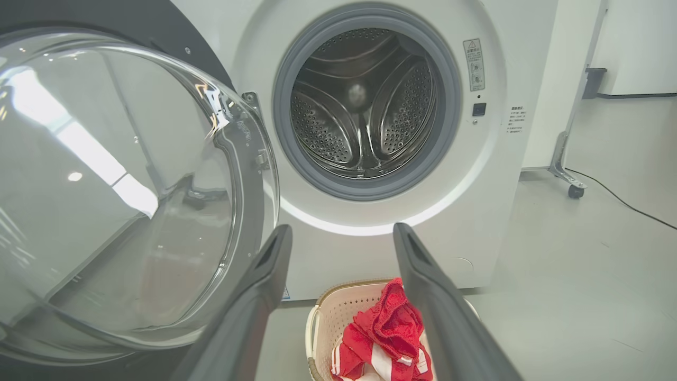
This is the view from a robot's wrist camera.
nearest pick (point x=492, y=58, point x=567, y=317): point x=492, y=58
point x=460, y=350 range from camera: 2.2 in
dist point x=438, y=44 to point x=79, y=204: 18.1 in
